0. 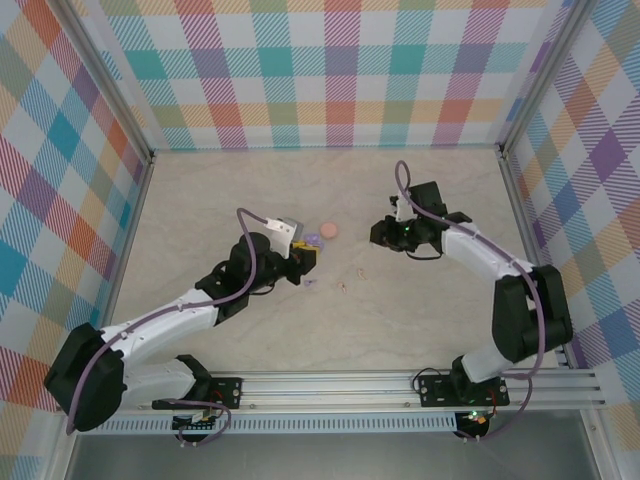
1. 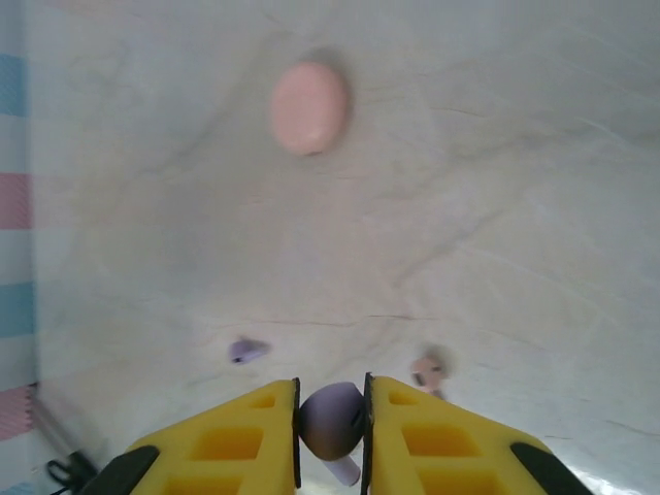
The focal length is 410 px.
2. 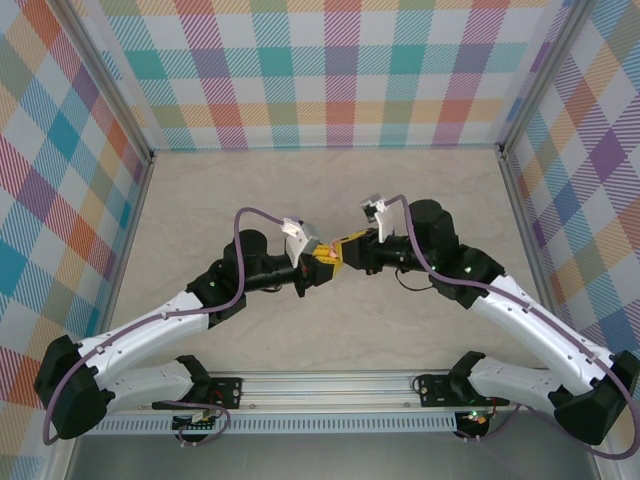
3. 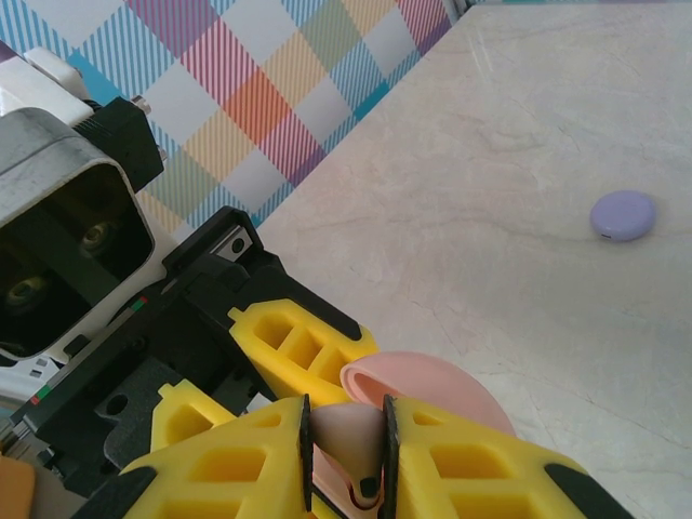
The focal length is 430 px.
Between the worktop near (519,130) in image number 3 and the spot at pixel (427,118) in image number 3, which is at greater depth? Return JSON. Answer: {"estimate": "spot at pixel (427,118) in image number 3"}
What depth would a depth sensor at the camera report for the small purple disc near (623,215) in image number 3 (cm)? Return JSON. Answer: {"estimate_cm": 37.4}
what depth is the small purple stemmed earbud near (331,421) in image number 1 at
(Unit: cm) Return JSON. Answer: {"estimate_cm": 8.2}
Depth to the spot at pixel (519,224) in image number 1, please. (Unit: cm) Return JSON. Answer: {"estimate_cm": 16.8}
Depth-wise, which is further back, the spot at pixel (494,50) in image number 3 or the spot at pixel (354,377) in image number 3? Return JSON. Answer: {"estimate": "spot at pixel (494,50) in image number 3"}
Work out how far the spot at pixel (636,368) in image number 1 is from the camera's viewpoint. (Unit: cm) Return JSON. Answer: {"estimate_cm": 14.6}
